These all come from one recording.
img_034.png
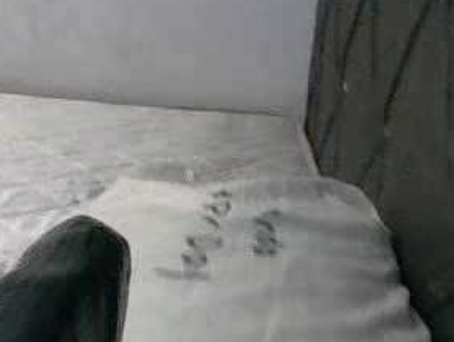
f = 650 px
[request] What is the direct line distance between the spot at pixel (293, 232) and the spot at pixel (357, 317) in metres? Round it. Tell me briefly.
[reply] Around 0.10 m.
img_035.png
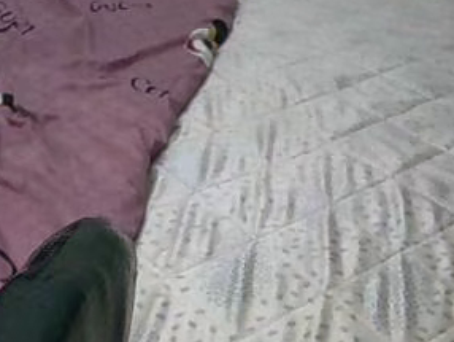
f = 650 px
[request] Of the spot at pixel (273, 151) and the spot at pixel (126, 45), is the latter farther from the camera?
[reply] Yep
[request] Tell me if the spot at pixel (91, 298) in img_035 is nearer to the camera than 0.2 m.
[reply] Yep
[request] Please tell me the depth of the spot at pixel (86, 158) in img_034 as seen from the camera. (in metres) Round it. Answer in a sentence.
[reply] It's roughly 1.06 m from the lens.
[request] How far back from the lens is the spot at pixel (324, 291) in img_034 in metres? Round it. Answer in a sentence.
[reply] It's 0.38 m away.
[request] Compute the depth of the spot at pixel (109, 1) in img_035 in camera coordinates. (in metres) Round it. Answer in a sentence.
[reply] It's roughly 1.05 m from the lens.
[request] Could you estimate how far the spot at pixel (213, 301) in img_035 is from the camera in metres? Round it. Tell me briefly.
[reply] Close to 0.57 m.
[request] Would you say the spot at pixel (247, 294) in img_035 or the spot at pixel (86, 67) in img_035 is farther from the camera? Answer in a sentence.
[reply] That would be the spot at pixel (86, 67) in img_035.
